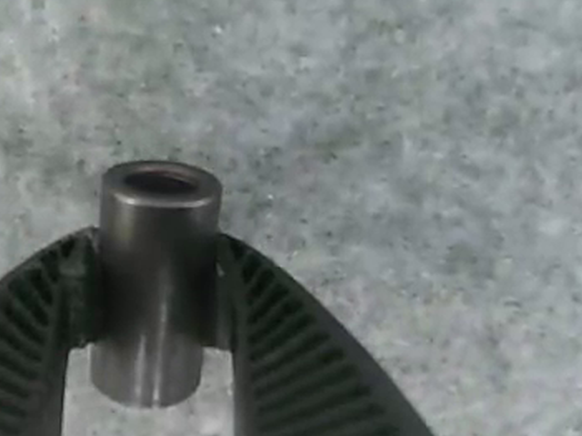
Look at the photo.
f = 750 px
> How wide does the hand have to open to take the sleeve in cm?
1.7 cm
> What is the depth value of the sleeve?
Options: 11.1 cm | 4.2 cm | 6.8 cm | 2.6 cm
11.1 cm
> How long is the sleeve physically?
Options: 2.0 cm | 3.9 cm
3.9 cm
